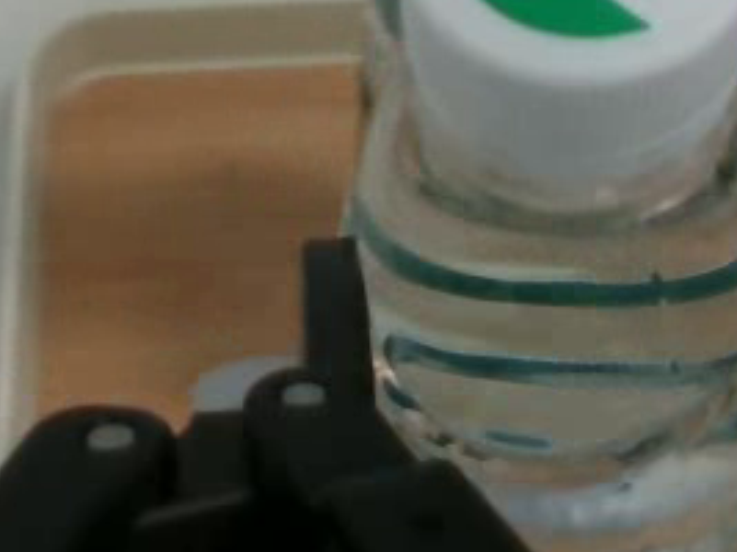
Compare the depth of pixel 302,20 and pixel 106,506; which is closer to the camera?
pixel 106,506

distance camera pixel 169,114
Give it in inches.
15.2 inches

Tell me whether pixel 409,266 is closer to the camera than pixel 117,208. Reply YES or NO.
YES

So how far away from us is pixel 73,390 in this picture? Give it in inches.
13.8 inches

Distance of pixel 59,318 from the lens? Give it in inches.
14.1 inches

